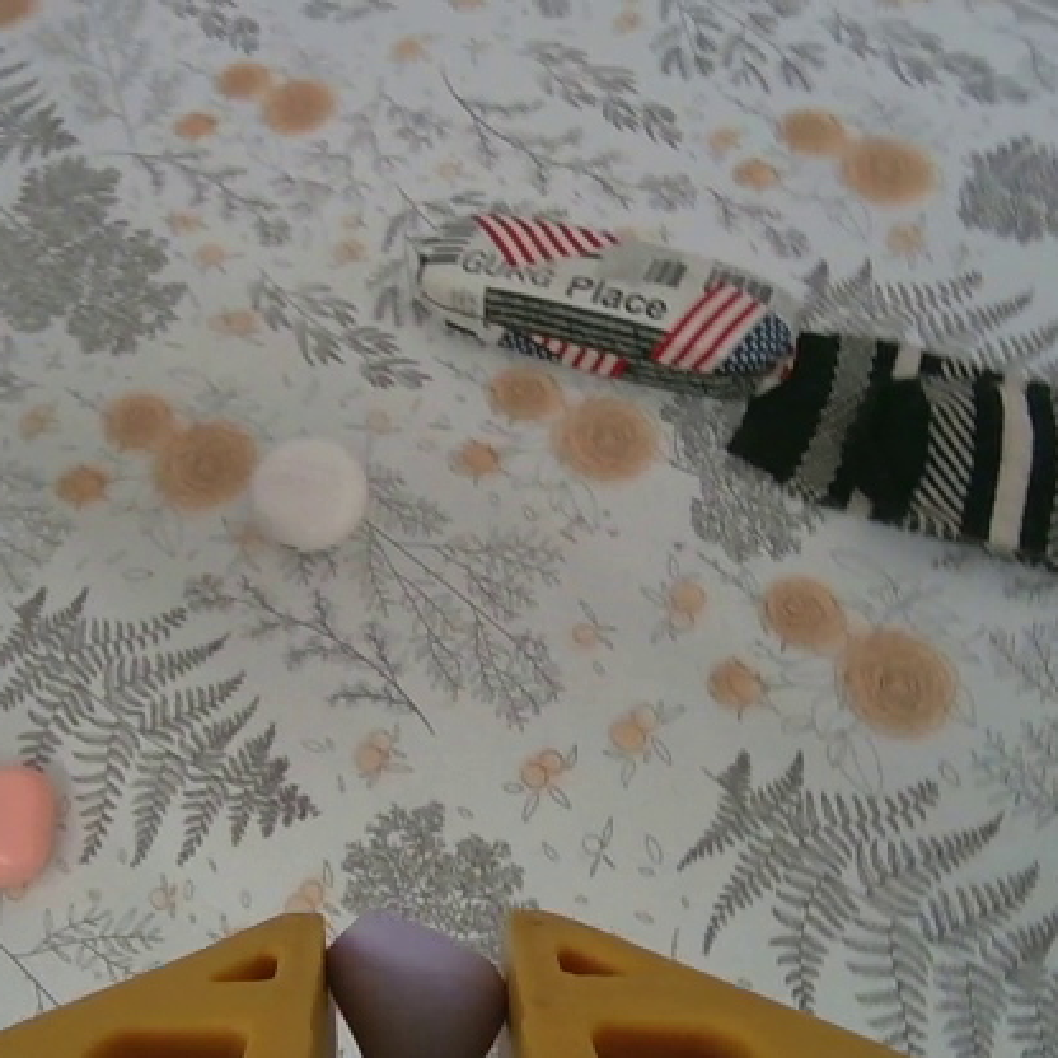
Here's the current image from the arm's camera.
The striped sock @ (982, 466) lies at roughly 377 millimetres from the camera.
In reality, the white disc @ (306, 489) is 49 millimetres wide.
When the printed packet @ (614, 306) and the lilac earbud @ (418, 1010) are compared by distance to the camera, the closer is the lilac earbud.
